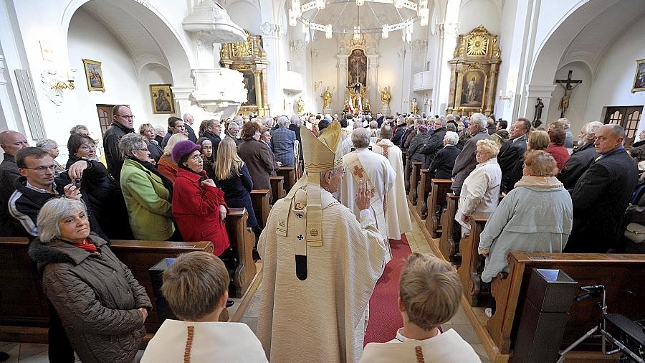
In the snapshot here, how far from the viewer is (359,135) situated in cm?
332

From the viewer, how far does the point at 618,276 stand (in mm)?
2248

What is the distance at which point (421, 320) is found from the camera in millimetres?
1027

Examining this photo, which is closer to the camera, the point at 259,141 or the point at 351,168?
the point at 351,168

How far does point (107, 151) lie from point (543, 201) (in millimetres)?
4426

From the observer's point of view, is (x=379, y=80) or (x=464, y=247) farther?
(x=379, y=80)

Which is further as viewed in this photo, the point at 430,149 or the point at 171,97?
the point at 171,97

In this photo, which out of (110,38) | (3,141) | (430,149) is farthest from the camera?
(110,38)

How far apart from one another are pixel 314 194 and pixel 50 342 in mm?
2152

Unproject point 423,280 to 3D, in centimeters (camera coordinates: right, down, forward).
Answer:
(35, 34, 102)

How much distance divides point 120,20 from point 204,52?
7.86ft

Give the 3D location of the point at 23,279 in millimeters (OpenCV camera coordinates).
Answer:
(-2565, 839, 2564)

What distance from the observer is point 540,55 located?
9609mm

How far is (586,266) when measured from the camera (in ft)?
7.18

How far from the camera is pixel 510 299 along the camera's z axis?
89.7 inches

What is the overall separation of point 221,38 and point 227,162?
7510 mm

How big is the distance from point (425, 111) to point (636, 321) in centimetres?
1785

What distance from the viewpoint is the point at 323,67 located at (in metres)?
23.0

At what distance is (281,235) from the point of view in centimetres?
167

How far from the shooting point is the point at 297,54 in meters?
19.8

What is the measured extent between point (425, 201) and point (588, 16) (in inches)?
322

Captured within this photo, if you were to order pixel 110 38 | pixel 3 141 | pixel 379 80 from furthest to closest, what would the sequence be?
1. pixel 379 80
2. pixel 110 38
3. pixel 3 141

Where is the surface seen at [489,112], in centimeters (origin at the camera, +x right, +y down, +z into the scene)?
(846, -349, 1512)
